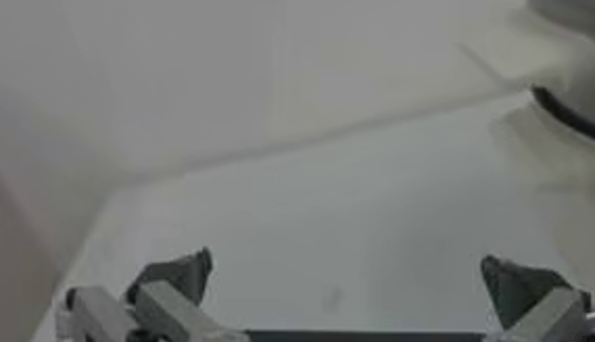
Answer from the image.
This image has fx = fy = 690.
Between point x=259, y=245 and point x=339, y=130, the object deeper in the scene is point x=339, y=130.
Point x=562, y=121 is at a depth of 34.3 centimetres.
The z-distance from the camera to point x=266, y=272 is 55.8 centimetres.
From the camera, point x=92, y=249 is more distant than point x=433, y=203 by 9.1 centimetres.
Relative to the camera, point x=414, y=147 sits at a depth of 67.9 centimetres.
